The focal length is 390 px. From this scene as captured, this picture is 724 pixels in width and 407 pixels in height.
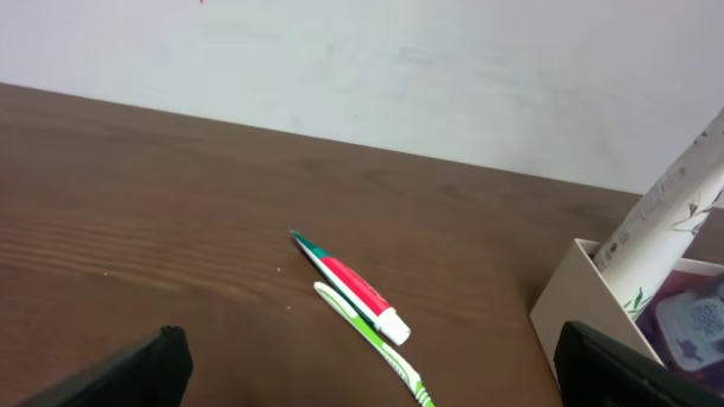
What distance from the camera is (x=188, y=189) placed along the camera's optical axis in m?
0.43

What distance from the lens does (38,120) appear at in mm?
499

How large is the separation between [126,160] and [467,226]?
41.8 cm

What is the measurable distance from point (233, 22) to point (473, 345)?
1.657 ft

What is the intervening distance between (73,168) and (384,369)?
1.306 feet

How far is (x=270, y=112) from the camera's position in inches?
23.60

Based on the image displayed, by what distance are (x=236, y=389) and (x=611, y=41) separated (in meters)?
0.63

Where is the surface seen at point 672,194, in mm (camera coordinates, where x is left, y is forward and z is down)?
(-206, 253, -6)

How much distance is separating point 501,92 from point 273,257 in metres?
0.42

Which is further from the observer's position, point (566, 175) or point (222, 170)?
point (566, 175)

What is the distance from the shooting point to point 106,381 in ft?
0.22

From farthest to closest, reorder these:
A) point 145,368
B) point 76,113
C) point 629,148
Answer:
point 629,148, point 76,113, point 145,368

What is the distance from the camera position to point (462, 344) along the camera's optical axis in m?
0.32

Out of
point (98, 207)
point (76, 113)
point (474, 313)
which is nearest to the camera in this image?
point (474, 313)

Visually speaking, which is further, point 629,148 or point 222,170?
point 629,148

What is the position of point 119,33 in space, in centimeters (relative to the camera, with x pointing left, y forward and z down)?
(34.1, 54.3, -23.9)

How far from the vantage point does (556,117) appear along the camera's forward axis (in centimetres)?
60.0

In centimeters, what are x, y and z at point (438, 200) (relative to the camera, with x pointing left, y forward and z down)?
(-10.3, 51.9, -0.4)

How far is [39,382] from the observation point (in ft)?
0.75

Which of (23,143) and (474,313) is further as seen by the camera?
(23,143)

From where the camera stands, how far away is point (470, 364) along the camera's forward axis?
30.0 cm

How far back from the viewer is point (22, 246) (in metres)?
0.32

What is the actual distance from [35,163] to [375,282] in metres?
0.39
